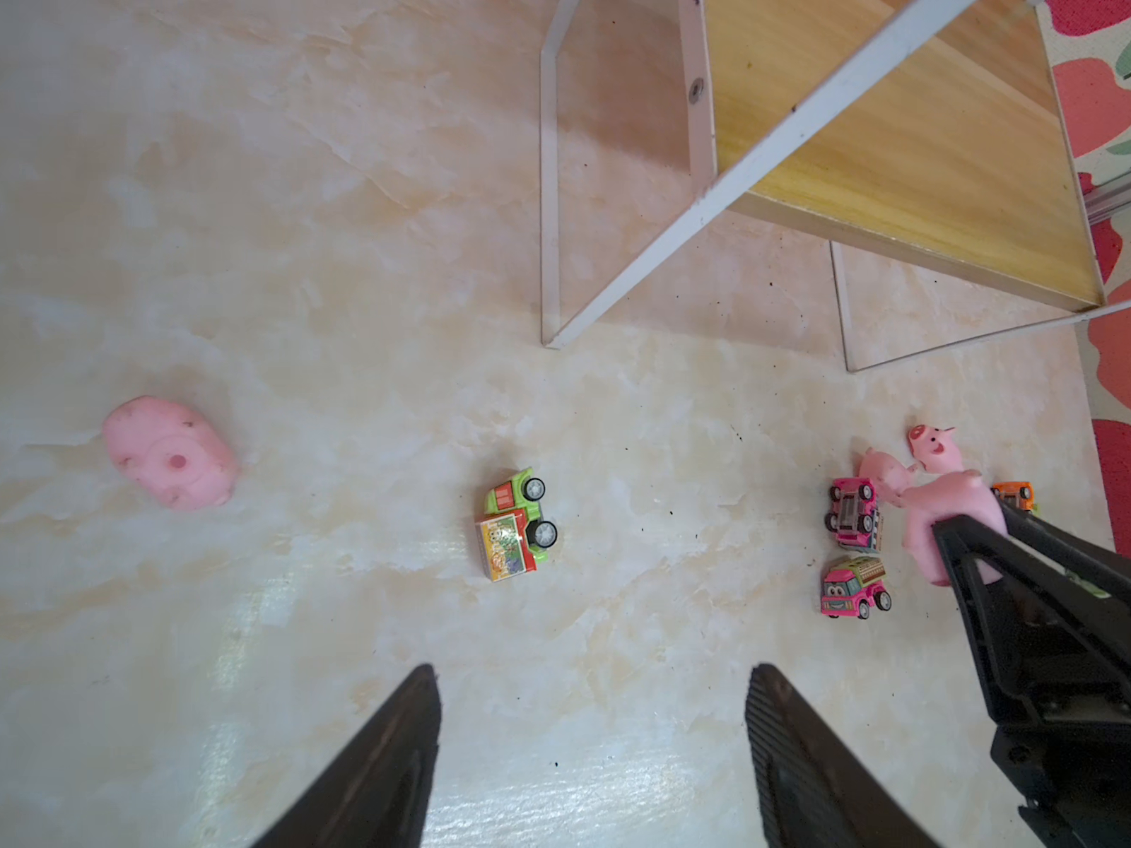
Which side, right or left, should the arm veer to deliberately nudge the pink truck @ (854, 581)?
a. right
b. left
a

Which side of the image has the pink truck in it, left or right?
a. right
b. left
a

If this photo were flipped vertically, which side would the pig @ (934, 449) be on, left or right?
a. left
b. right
b

